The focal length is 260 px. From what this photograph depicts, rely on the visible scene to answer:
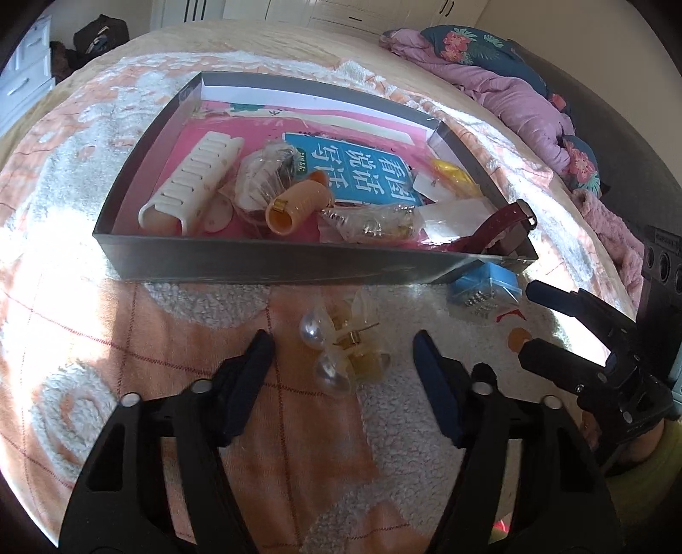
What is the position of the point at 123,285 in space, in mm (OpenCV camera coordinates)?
(-114, 7, 103)

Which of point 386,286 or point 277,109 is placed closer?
point 386,286

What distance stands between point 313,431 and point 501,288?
0.129m

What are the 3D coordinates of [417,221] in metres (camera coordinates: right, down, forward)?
(0.049, -0.032, 0.162)

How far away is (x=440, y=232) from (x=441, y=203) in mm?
36

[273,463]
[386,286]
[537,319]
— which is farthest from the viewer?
[537,319]

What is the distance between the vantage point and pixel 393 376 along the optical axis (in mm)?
128

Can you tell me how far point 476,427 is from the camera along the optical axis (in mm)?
60

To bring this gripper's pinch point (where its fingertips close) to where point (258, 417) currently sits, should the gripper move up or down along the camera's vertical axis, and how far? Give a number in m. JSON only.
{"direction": "down", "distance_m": 0.029}

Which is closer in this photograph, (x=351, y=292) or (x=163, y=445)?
(x=163, y=445)

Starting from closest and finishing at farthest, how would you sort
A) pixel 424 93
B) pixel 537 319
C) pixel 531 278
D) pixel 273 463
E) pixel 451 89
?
pixel 273 463 → pixel 537 319 → pixel 531 278 → pixel 424 93 → pixel 451 89

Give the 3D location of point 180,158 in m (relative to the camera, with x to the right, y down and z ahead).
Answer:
(-0.122, -0.086, 0.159)

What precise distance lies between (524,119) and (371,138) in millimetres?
1016

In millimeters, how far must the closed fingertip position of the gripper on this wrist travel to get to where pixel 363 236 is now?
60

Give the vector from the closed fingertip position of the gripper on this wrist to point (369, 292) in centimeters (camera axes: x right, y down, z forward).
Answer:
(1.7, -2.3, 2.2)

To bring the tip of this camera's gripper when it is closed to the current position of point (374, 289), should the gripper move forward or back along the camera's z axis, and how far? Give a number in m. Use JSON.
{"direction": "forward", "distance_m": 0.024}

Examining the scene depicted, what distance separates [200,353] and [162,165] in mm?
139

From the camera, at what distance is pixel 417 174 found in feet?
0.797

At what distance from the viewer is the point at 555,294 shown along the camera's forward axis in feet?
0.527

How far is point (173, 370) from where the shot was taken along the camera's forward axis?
93mm

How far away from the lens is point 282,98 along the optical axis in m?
0.237

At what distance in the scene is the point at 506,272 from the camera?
0.143 meters

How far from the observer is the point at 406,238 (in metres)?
0.161

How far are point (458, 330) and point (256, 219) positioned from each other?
0.141 metres

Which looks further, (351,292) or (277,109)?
(277,109)

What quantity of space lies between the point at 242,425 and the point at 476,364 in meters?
0.145

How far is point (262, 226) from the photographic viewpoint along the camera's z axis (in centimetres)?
12.9
